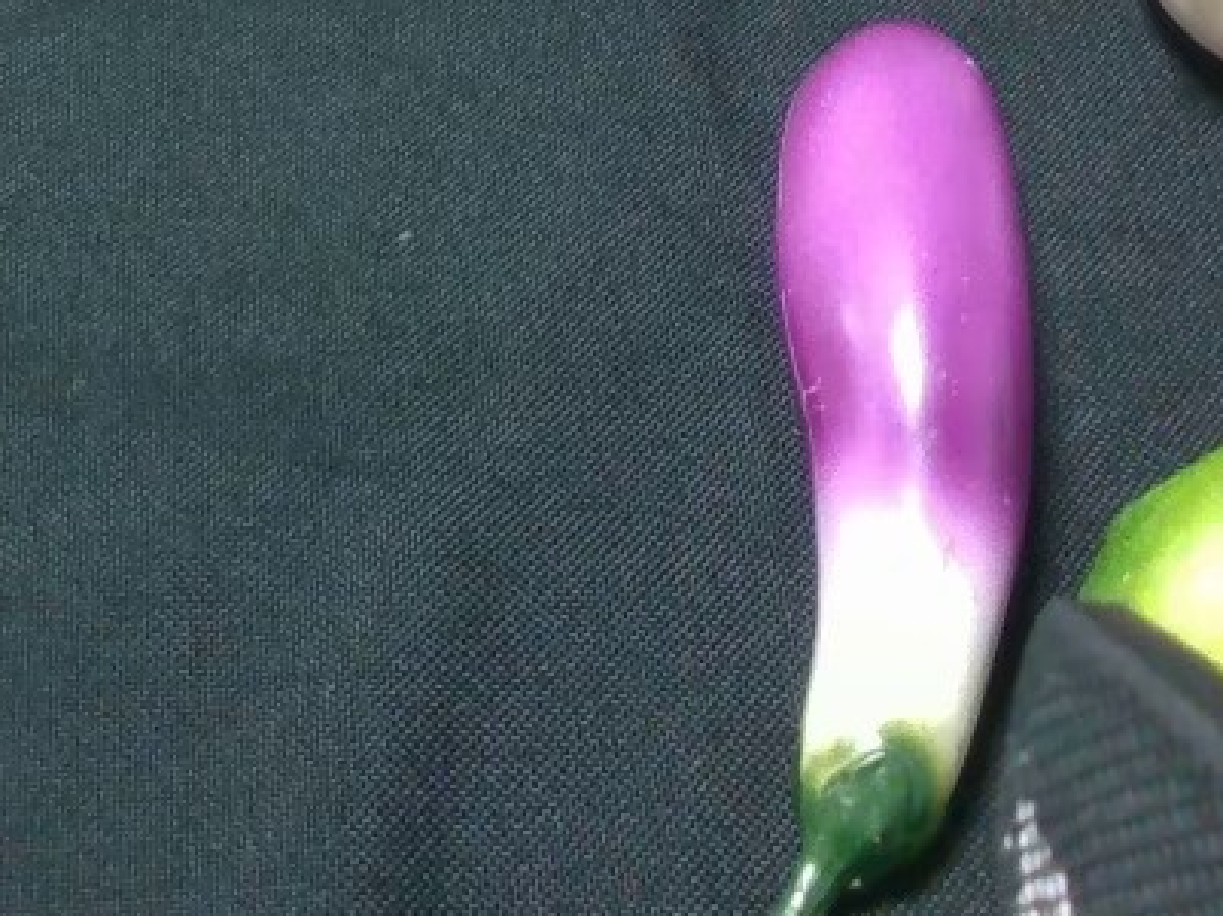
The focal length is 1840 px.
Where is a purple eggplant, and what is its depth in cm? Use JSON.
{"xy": [905, 257], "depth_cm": 36.9}
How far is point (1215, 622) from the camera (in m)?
0.32
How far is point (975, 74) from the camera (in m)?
0.40
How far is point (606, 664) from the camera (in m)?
0.37
